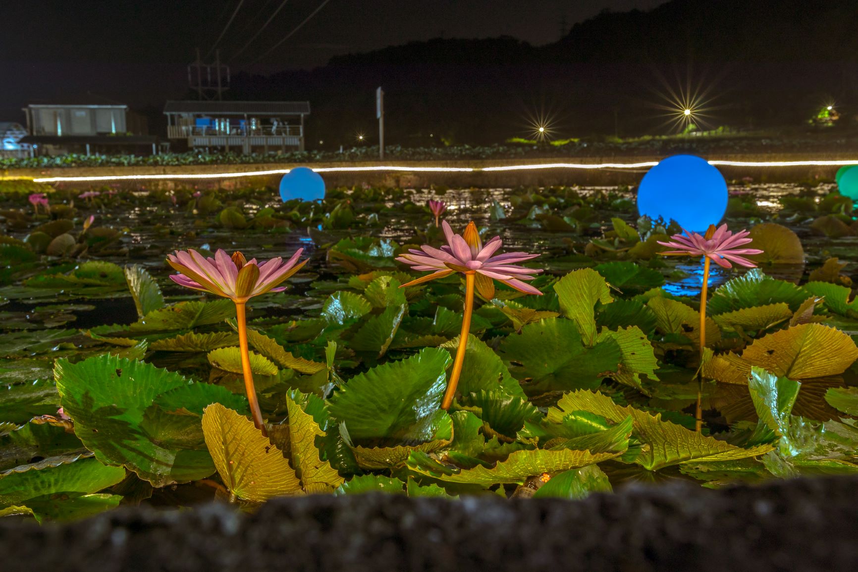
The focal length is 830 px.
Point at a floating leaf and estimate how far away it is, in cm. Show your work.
Pixel: (655, 433)
Opposite edges: (560, 401), (759, 454)
Apparent size = √((759 − 560)² + (454 − 401)²) = 206 px
Actual size ≈ 22.8 cm
Distance from the camera = focal length × actual size ÷ apparent size = 830 × 22.8 ÷ 206 = 91.9 cm
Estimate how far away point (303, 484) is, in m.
0.89
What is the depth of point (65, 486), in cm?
91.5
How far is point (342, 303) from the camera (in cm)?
129.1
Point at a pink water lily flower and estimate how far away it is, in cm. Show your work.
Pixel: (472, 262)
Opposite edges: (397, 258), (539, 272)
Apparent size = √((539 − 397)² + (272 − 258)²) = 143 px
Actual size ≈ 15.7 cm
Distance from the camera = focal length × actual size ÷ apparent size = 830 × 15.7 ÷ 143 = 91.1 cm
